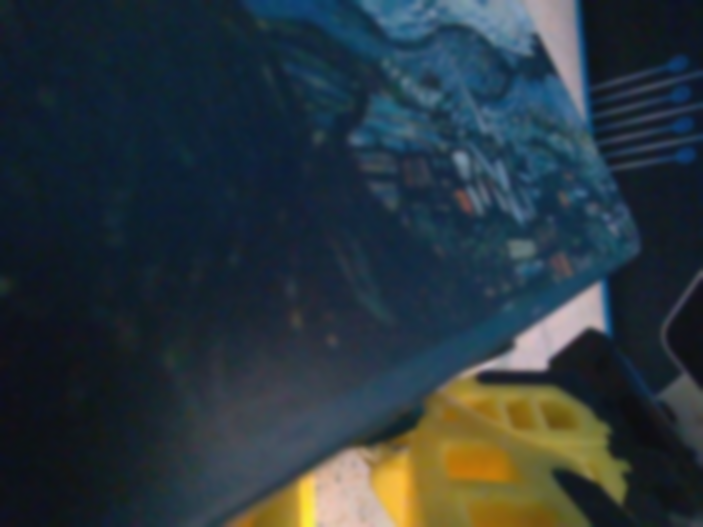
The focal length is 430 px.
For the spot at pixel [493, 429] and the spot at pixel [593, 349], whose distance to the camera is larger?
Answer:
The spot at pixel [593, 349] is more distant.
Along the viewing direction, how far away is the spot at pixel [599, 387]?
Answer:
Approximately 14.8 centimeters.
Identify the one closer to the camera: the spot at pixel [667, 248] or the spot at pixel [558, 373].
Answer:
the spot at pixel [558, 373]
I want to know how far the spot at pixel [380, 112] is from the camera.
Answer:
I'd say 6.2 centimeters.
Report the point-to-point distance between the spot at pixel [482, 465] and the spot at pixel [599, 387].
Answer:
I'd say 10.2 centimeters.
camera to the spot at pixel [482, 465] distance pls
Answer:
It's roughly 7.0 centimeters from the lens.
